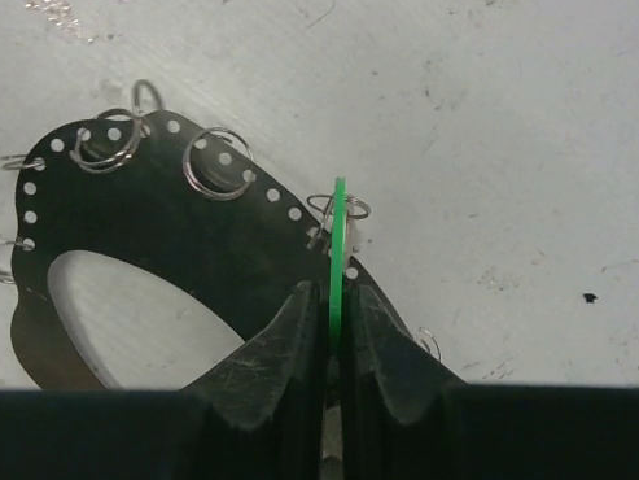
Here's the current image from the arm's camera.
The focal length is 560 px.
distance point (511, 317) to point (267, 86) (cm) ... 14
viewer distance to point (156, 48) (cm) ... 21
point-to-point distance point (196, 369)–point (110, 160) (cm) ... 9
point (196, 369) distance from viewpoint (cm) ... 22
